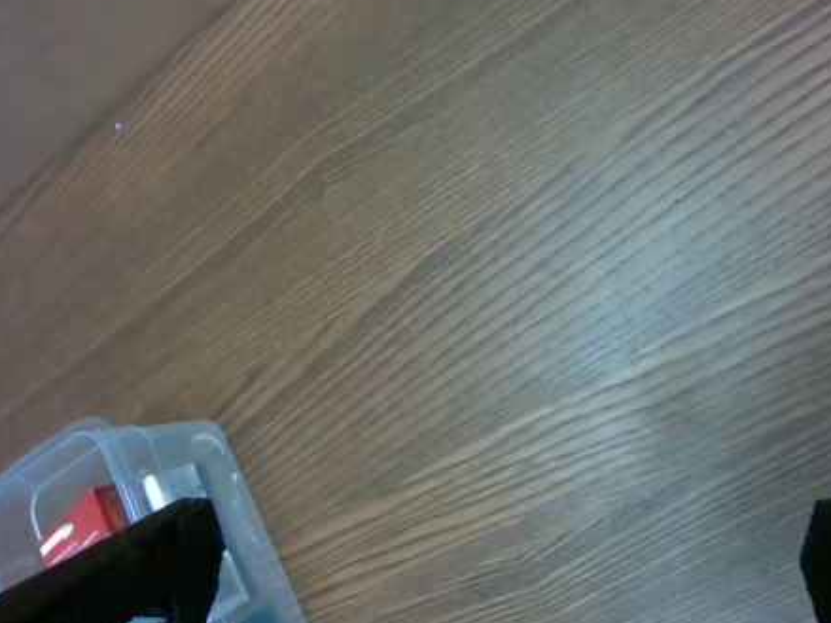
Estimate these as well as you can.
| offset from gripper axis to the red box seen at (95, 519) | 26.3 centimetres to the left / 21.4 centimetres down |
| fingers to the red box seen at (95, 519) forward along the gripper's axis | 22.4 centimetres |
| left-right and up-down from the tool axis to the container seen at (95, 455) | 25.9 centimetres to the left / 17.3 centimetres down |
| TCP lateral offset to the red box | 26.3 centimetres to the left |
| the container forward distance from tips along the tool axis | 23.7 centimetres |
